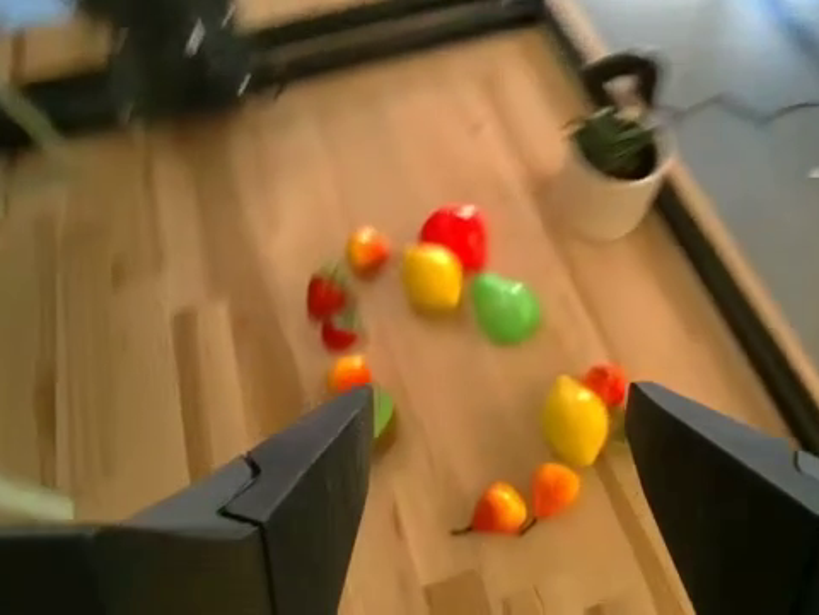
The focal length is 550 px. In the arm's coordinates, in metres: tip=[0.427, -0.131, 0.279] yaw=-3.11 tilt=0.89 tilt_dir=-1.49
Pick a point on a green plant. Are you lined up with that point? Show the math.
Green plant: at (611, 168)
Going straight down, the gripper lands at: (496, 560)
Gap right in the picture: about 0.091 m
Gap up in the picture: about 0.257 m
Picture right, in the arm's axes = (cos(yaw), sin(yaw)) = (cos(-3.11), sin(-3.11)) = (-1.000, -0.032)
Picture up, in the arm's axes = (-sin(yaw), cos(yaw)) = (0.032, -1.000)
Move = gap right * picture right + gap up * picture up = 0.091 * (-1.000, -0.032) + 0.257 * (0.032, -1.000) = (-0.083, -0.260) m
Goal = tip + move = (0.427, -0.131) + (-0.083, -0.260) = (0.344, -0.391) m
Distance to move = sqrt((-0.083)^2 + (-0.260)^2) = 0.273 m
Lined up (within 0.02 m)? 0.273 >= 0.02, so no
